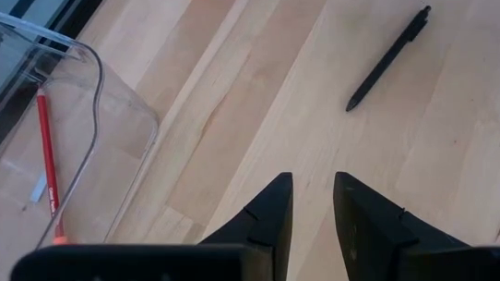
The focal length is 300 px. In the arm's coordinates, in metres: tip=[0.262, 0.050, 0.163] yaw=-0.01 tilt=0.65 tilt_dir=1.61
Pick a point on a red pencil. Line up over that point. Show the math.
Red pencil: at (58, 237)
Going straight down, the gripper lands at: (304, 216)
Gap right in the picture ≈ -0.233 m
Gap up in the picture ≈ -0.019 m
Picture right, in the arm's axes = (cos(yaw), sin(yaw)) = (cos(-0.01), sin(-0.01)) = (1.000, -0.010)
Picture up, in the arm's axes = (-sin(yaw), cos(yaw)) = (0.010, 1.000)
Move = gap right × picture right + gap up × picture up = -0.233 × (1.000, -0.010) + (-0.019) × (0.010, 1.000) = (-0.233, -0.017) m
Goal = tip + move = (0.262, 0.050) + (-0.233, -0.017) = (0.029, 0.033) m
Length of the move = √((-0.233)² + (-0.017)²) = 0.234 m
Lined up before the move (within 0.02 m)? 0.234 ≥ 0.02, so no
